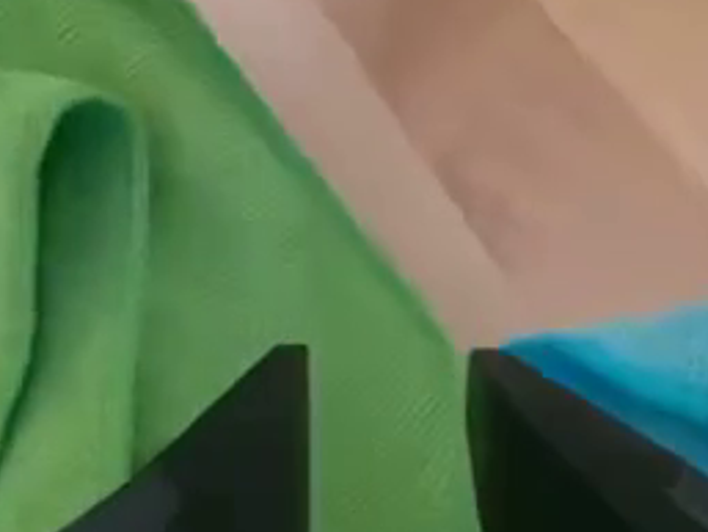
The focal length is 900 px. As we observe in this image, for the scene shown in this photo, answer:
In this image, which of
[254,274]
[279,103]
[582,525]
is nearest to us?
[582,525]

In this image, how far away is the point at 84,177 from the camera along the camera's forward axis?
0.208 m

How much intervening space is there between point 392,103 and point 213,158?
4.6cm

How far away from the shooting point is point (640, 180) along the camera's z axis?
0.198 metres

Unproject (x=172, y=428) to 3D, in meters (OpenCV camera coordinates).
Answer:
(-0.038, 0.034, 0.185)

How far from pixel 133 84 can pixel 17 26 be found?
40 millimetres

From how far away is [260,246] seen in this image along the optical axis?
20.3 centimetres

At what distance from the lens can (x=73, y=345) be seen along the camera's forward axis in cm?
19.4

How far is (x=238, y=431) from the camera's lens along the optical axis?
0.080 meters

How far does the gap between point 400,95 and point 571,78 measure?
0.041 m

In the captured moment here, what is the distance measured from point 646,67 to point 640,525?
16.9 centimetres

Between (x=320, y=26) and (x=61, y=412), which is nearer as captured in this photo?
(x=61, y=412)

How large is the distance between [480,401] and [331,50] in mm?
148

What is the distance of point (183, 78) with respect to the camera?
0.727ft

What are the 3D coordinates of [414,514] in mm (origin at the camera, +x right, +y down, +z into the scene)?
(11, 47, 171)

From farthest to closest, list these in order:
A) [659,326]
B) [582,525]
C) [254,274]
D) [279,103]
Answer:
[279,103] → [254,274] → [659,326] → [582,525]

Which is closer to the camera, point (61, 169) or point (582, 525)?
point (582, 525)

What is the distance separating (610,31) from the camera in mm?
219

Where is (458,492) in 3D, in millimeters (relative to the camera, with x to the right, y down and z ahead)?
(20, 43, 171)

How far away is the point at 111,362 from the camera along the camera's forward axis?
0.623 ft

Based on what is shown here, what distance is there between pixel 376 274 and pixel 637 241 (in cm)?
5.6

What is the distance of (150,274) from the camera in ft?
0.663

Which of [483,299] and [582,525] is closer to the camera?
[582,525]
